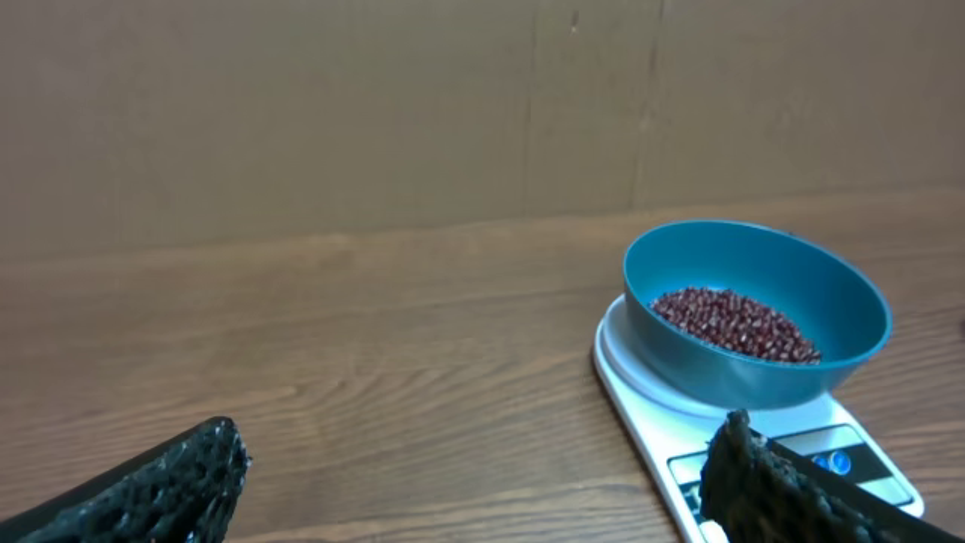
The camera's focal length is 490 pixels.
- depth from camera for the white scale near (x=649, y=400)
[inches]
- About 13.8in.
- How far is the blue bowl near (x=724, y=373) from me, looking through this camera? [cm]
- About 29.3cm.
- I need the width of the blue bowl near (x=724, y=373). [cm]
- About 15.9cm.
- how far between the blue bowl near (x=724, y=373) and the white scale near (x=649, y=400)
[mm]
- About 71mm.
